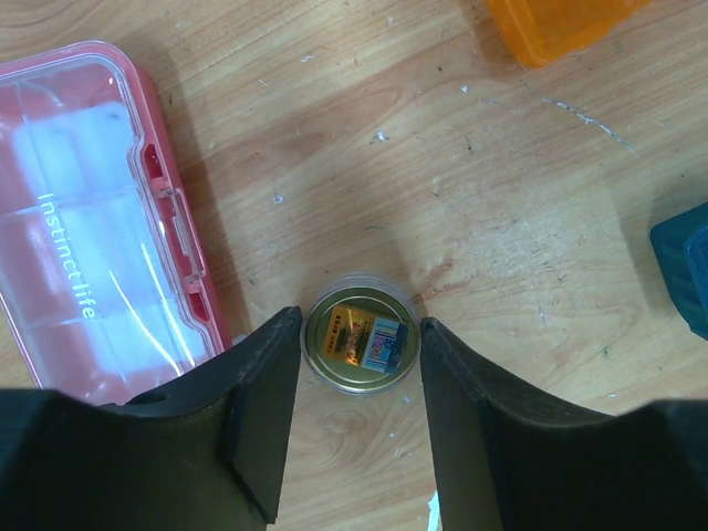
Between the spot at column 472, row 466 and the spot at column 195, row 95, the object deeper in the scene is the spot at column 195, row 95.
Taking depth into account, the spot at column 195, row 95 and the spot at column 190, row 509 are 12.1 cm apart.
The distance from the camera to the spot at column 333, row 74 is 13.4 cm.
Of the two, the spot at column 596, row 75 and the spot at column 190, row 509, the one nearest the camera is the spot at column 190, row 509.
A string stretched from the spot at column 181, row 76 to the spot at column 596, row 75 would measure 12.9 cm.
